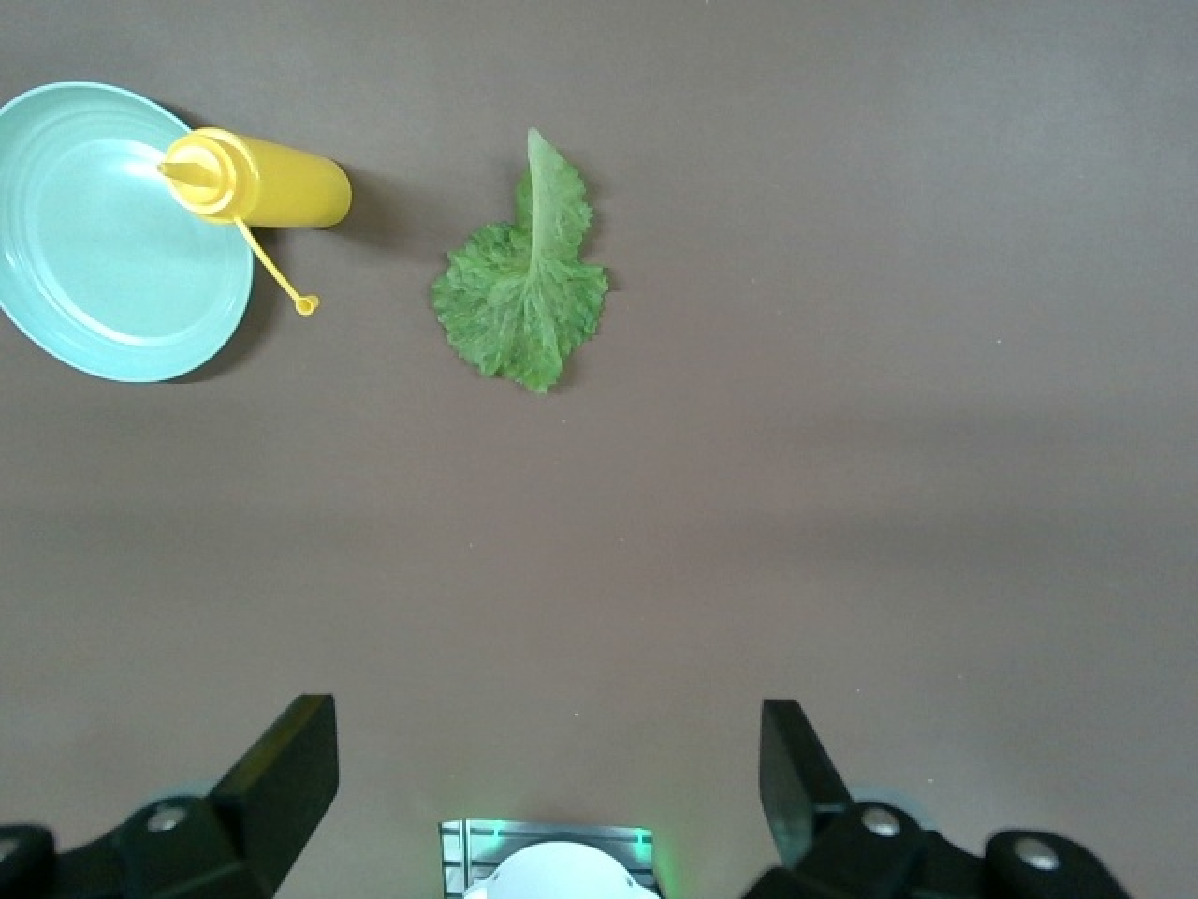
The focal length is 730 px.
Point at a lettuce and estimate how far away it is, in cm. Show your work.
Position in the image: (523, 280)
Edges: (474, 366), (587, 192)
Apparent size = sqrt((587 - 474)^2 + (366 - 192)^2) = 207 px
Physical size ≈ 14.8 cm
Depth = focal length * physical size / apparent size = 730 * 14.8 / 207 = 52.2 cm
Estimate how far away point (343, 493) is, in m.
0.575
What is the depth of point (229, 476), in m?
0.574
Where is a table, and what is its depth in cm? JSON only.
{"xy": [543, 778], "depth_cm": 65.1}
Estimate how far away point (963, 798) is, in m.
0.641
